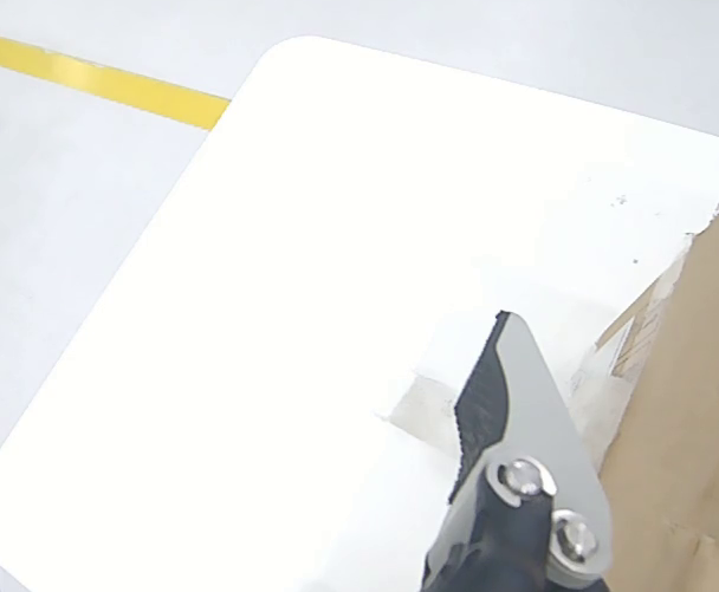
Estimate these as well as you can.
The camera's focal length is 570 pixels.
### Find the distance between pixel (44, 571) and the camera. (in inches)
about 15.6 in

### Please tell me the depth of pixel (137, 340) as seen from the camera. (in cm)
about 47.2 cm

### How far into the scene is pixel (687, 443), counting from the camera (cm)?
about 22.4 cm

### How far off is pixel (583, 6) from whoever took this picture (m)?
about 1.429 m

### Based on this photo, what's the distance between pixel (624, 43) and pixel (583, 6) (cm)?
about 13.6 cm

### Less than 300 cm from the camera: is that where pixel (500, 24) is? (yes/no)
yes

